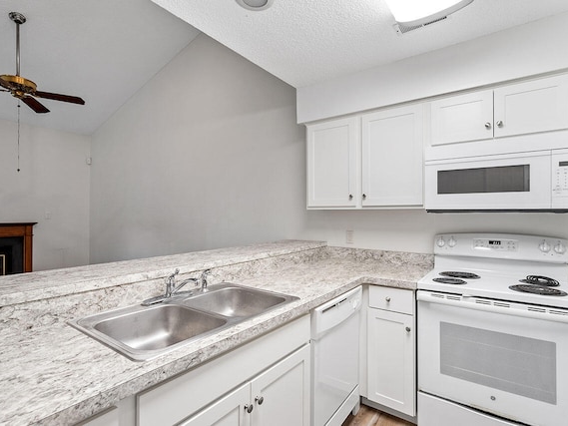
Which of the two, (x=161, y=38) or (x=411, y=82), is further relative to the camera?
(x=161, y=38)

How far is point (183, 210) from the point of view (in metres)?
4.12

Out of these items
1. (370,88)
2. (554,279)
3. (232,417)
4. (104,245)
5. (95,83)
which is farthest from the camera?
(104,245)

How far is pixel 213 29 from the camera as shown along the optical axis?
1.79 meters

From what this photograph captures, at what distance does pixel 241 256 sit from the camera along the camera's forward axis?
190 cm

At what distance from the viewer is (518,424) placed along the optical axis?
5.02 ft

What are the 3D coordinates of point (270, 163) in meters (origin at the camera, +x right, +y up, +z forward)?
(-0.15, 0.53, 3.19)

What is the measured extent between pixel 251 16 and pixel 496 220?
2025 mm

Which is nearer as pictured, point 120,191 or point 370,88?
point 370,88

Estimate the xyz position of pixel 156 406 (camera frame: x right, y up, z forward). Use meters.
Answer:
(-0.35, -0.53, 0.83)

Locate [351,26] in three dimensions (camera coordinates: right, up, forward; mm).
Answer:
(394, 1084, 1743)

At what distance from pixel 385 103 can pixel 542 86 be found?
0.86 meters

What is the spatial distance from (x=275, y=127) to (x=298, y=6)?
1595 millimetres

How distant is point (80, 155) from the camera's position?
5716mm

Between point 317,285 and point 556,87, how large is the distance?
1.71 m

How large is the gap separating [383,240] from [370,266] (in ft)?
0.99

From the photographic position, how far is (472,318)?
5.40ft

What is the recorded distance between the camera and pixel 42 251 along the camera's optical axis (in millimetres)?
5114

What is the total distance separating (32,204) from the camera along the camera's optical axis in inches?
198

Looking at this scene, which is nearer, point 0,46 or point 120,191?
point 0,46

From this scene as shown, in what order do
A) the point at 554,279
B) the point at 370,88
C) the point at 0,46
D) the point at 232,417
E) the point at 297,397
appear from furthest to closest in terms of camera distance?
the point at 0,46 → the point at 370,88 → the point at 554,279 → the point at 297,397 → the point at 232,417

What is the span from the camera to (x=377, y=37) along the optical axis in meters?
1.85

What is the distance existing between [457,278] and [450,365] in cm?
51
